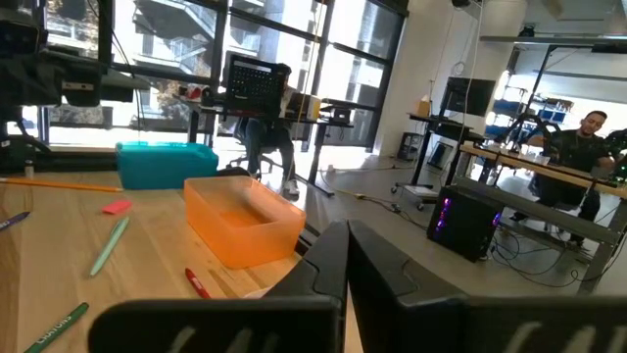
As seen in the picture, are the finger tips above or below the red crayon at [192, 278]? In the picture, the finger tips are above the red crayon at [192, 278].
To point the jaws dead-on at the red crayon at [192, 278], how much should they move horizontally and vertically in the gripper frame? Move the gripper 17 centimeters left and 19 centimeters down.
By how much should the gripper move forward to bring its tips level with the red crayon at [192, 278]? 22 centimeters forward.
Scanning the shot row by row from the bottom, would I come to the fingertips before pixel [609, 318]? No.
